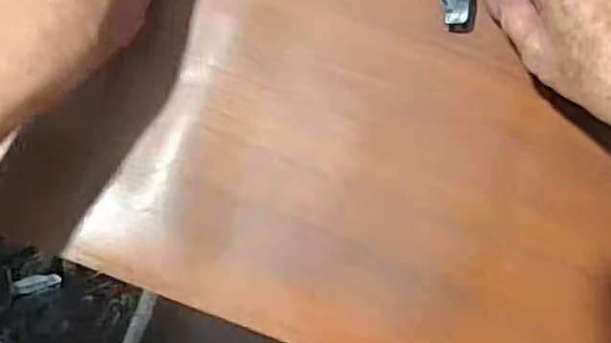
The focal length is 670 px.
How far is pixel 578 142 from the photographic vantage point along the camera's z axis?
14.24 inches

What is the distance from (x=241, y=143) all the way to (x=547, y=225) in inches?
6.91

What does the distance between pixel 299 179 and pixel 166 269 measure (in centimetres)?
8.4

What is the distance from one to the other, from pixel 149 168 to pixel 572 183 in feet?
0.767

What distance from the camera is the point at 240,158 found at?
0.369 meters

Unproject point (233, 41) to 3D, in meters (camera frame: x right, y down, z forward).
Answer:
(-0.040, -0.073, 0.372)

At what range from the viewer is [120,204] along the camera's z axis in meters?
0.369

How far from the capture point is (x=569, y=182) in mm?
365

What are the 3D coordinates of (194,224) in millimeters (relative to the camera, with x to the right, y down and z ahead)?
(-59, 27, 366)

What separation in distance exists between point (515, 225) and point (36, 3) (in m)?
0.267

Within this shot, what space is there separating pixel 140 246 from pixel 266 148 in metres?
0.084

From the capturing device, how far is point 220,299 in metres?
0.361

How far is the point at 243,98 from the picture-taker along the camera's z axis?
369mm

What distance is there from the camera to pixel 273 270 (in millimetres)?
365

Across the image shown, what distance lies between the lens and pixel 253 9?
37.3cm

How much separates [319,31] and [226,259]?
13.5cm

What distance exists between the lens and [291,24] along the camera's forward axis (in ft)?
1.218

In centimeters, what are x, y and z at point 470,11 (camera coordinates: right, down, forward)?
(9.4, -9.0, 36.5)
